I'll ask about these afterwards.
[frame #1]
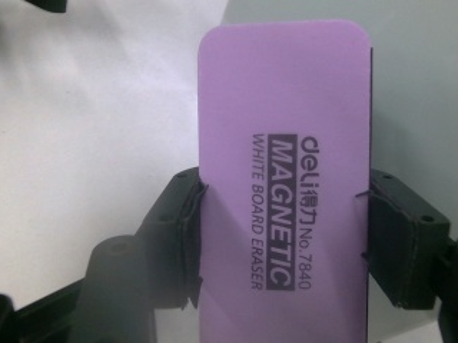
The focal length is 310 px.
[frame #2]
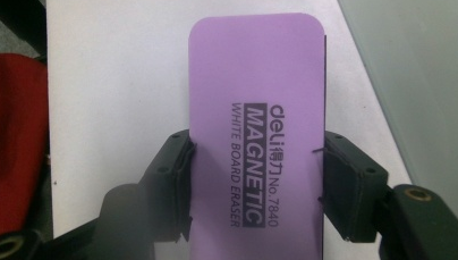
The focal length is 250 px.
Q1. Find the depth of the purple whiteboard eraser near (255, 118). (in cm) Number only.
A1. 8.3

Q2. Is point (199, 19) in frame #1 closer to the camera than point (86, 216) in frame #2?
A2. No.

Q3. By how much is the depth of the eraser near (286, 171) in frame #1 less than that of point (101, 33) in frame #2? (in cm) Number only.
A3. 8.0

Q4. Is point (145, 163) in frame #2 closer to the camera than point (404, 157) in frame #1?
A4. No.

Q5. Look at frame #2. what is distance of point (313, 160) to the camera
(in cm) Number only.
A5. 8.1

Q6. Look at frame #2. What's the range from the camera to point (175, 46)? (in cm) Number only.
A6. 15.5

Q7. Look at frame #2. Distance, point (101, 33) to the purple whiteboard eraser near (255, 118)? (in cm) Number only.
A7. 13.6

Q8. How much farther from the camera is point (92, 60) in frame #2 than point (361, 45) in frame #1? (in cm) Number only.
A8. 7.9

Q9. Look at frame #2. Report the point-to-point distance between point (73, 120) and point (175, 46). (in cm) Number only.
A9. 7.6

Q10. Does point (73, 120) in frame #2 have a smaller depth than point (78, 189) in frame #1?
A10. Yes.

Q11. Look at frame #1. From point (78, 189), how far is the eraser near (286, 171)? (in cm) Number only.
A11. 17.8

